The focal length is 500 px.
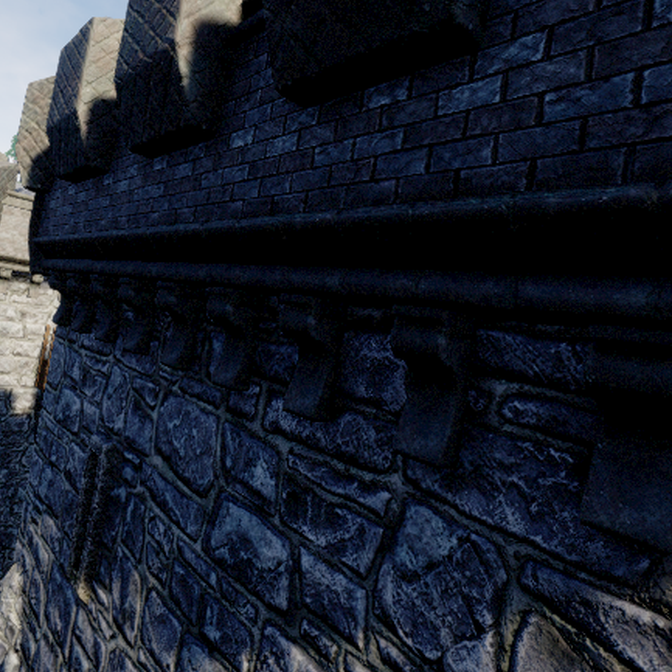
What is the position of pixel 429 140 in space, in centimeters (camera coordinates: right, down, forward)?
(48, -104, 259)

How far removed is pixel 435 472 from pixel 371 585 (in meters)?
0.86

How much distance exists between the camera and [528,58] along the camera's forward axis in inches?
88.5

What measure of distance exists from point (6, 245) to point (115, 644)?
14693mm

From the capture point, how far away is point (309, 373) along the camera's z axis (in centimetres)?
358

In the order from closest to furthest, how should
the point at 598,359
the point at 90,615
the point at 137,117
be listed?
the point at 598,359, the point at 137,117, the point at 90,615

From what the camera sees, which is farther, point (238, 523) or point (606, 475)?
point (238, 523)

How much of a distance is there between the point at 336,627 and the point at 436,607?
83cm

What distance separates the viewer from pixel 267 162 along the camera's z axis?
3577 mm

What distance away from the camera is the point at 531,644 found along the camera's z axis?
2.54 m

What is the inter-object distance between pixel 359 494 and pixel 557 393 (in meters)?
1.43

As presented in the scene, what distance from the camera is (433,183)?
8.35ft

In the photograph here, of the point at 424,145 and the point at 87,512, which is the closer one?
the point at 424,145

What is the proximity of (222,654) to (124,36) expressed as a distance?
18.6ft

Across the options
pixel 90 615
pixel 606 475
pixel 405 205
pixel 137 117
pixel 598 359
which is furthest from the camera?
pixel 90 615

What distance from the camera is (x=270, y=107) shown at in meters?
3.62

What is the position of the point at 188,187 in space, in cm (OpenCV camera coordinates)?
(-137, -139, 440)

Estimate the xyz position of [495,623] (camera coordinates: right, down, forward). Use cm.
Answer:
(78, 141, 266)

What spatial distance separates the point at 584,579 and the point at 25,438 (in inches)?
765

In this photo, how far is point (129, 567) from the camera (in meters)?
5.39

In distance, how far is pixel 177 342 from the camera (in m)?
4.93

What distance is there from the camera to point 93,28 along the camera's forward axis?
5547mm

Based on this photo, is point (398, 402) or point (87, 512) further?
point (87, 512)
